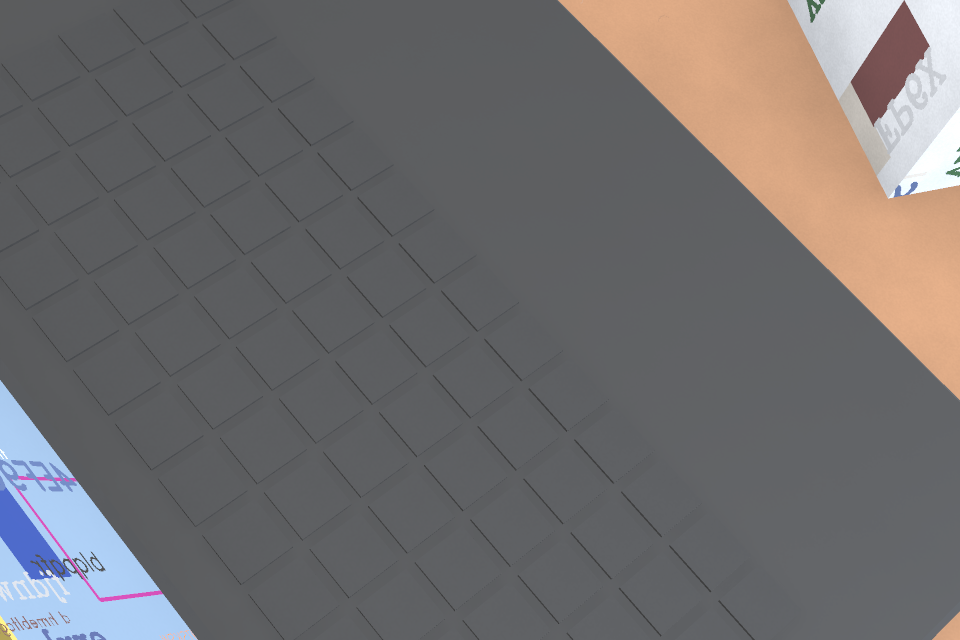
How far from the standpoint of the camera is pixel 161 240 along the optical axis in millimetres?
384

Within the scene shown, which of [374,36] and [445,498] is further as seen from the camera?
[374,36]

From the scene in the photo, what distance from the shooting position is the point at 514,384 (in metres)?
0.382

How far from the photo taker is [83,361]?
0.363m

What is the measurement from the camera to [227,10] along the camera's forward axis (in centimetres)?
42.6

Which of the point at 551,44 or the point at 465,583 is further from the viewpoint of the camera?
the point at 551,44

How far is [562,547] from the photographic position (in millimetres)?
361

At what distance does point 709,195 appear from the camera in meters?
0.425

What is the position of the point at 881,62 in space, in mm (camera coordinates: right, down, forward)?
(128, -82, 441)

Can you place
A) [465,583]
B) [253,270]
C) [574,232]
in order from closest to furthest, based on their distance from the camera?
[465,583] → [253,270] → [574,232]

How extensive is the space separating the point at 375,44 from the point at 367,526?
0.158 metres

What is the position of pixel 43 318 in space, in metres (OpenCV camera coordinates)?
(-0.116, 0.000, 0.366)

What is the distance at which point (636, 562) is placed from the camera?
363mm

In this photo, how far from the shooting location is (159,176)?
1.288 ft

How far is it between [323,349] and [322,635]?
7.9 centimetres

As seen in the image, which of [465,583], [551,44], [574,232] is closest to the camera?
[465,583]

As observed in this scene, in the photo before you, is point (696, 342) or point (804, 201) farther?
point (804, 201)

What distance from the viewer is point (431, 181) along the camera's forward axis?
0.409 m

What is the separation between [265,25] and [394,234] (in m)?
0.082

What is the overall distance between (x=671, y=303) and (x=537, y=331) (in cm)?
4.3

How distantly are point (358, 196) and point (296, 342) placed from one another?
0.169ft

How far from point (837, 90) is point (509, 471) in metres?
0.191

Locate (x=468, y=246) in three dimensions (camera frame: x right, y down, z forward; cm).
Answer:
(-0.3, -2.1, 40.0)
